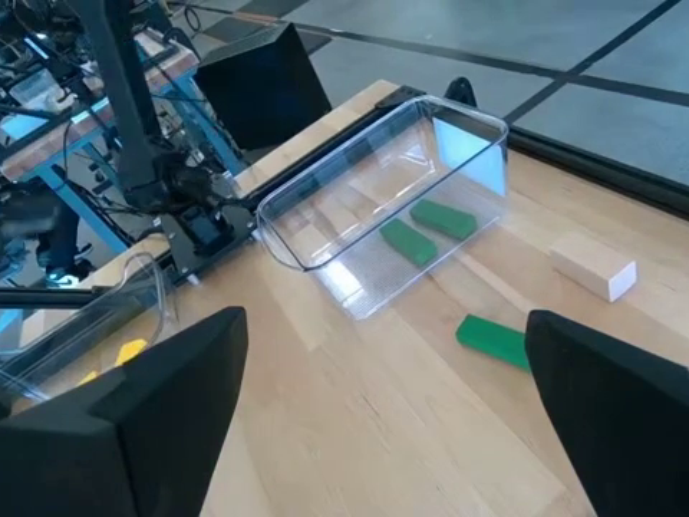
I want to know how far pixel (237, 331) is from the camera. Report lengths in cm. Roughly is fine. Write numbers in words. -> Ten centimetres.
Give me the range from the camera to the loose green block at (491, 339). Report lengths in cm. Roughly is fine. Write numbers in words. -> Thirty-nine centimetres.
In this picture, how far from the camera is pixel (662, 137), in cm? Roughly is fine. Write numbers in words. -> One hundred fifty-two centimetres.
